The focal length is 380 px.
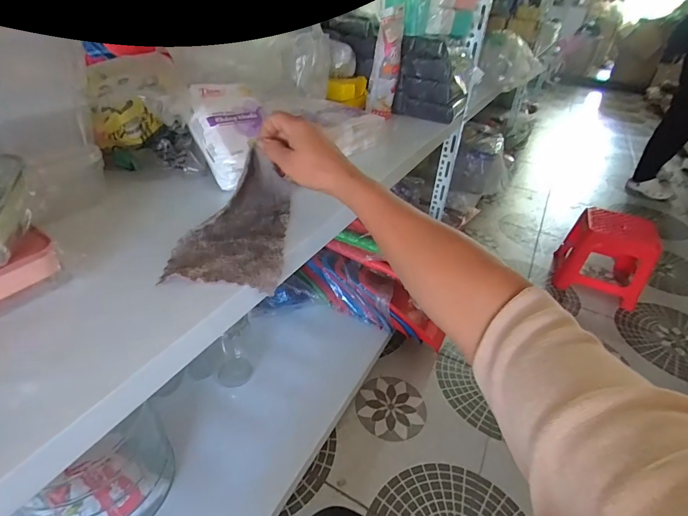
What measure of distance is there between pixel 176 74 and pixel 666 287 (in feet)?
6.243

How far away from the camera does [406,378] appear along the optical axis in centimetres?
107.5

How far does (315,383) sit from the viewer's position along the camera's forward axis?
39.72 inches

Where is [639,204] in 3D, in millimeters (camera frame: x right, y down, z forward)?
(1792, -324, 2287)

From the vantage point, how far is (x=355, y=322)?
1127 millimetres

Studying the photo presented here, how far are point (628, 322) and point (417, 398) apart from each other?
90.5 centimetres

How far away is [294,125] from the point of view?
1.310ft

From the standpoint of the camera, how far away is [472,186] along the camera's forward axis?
6.171ft

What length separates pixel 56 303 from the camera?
369 millimetres

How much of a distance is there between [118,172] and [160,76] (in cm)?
15.8

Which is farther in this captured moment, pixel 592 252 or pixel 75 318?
pixel 592 252

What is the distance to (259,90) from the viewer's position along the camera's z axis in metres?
0.697

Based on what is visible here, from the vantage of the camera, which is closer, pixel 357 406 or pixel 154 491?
pixel 154 491

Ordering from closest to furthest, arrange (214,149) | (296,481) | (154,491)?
(214,149), (154,491), (296,481)

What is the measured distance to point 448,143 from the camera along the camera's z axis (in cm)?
106.4

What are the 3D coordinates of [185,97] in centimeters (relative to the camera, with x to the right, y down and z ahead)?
(-21.6, -21.9, 51.4)

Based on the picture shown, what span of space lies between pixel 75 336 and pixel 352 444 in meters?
0.719

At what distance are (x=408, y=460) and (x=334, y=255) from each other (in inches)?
23.06

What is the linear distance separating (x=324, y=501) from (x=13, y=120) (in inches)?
33.29

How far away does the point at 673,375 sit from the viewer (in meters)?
1.190

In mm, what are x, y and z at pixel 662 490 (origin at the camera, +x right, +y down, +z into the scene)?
(134, 98, 159)

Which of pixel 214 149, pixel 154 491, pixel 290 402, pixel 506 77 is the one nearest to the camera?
pixel 214 149

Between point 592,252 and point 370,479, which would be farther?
point 592,252
